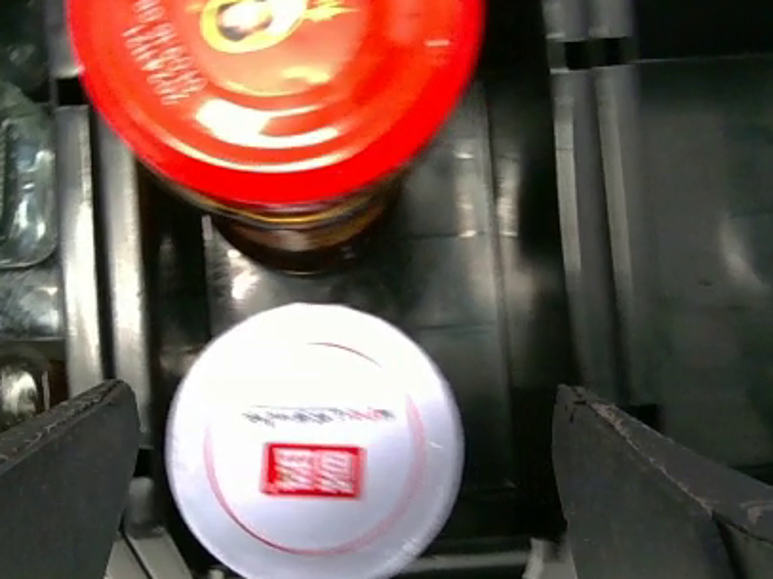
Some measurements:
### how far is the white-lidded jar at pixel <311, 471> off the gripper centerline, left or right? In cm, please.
0.6 to the left

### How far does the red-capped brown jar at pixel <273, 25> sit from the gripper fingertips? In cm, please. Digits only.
7.1

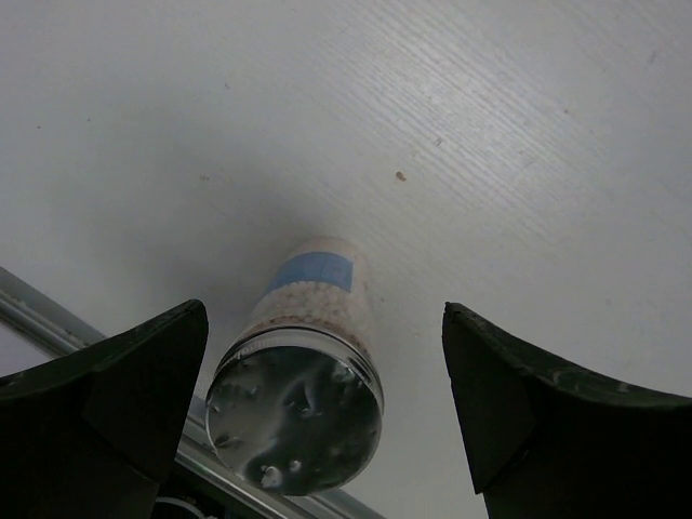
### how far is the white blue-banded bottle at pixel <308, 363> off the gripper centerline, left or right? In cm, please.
0.3 to the left

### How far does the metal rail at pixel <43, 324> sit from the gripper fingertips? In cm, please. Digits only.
24.5

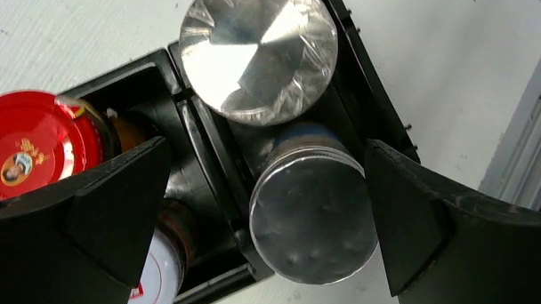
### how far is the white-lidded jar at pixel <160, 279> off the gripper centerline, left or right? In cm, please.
6.0 to the left

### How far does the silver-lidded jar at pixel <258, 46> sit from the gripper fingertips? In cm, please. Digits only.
4.3

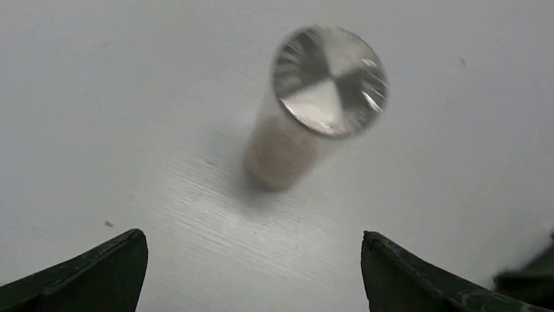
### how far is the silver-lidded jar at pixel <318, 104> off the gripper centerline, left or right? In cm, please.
3.4 to the right

